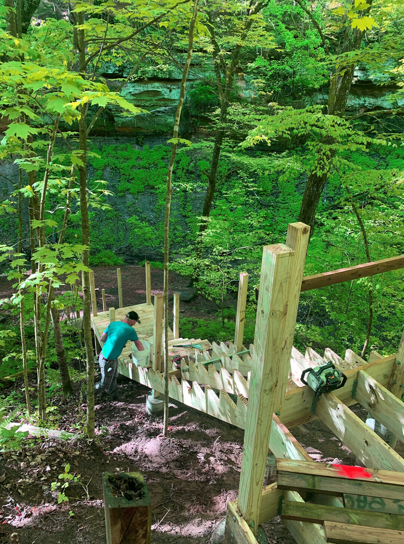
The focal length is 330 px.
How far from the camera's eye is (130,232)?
53.1 ft

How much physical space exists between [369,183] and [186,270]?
5.15 m

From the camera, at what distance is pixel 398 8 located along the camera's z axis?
7.75m

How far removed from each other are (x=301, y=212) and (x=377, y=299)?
7.95 ft

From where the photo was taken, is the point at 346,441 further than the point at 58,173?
No

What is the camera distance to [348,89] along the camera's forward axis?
661 cm

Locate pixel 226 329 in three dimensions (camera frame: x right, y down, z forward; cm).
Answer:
(67, 159, 916)

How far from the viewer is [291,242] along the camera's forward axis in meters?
1.55

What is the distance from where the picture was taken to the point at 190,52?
11.1 feet

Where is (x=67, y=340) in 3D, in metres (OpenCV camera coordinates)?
(-2.92, 1.50, 7.21)

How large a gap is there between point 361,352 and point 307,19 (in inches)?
598

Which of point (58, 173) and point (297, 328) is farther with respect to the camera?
point (58, 173)

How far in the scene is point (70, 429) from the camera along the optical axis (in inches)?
175

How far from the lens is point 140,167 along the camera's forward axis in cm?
1691

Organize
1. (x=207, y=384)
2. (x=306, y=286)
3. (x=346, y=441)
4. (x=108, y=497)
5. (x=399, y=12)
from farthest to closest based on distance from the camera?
1. (x=399, y=12)
2. (x=207, y=384)
3. (x=346, y=441)
4. (x=306, y=286)
5. (x=108, y=497)

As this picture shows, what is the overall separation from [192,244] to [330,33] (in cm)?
1175

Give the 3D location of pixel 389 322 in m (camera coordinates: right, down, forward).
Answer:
(4.25, 1.15, 7.51)

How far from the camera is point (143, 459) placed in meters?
4.02

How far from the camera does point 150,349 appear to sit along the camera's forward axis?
5680mm

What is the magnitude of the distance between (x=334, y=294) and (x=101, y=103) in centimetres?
658

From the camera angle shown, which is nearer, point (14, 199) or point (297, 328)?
point (297, 328)

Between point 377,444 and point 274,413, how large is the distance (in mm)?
662

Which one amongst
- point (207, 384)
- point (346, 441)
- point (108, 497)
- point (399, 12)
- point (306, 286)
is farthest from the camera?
point (399, 12)
